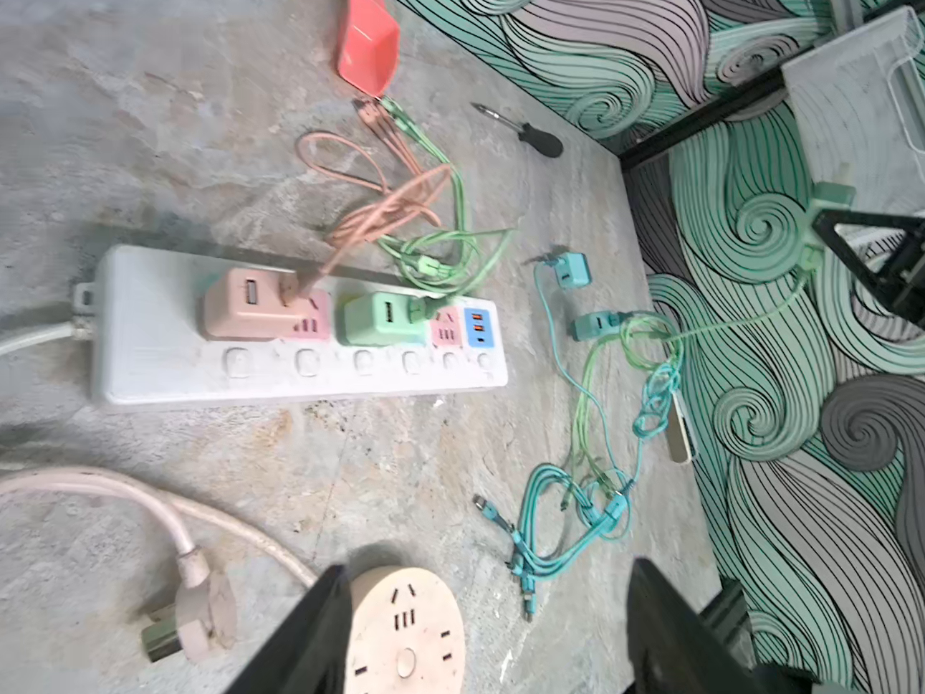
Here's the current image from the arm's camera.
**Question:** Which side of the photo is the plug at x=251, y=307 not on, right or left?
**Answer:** right

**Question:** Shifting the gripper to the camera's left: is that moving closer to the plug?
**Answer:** yes

